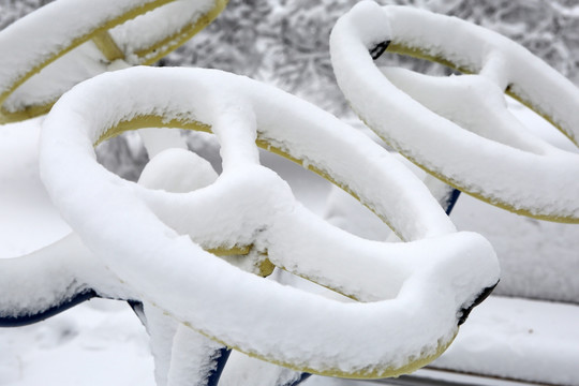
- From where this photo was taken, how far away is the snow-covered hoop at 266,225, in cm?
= 91.6
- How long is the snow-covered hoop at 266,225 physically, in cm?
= 43.0
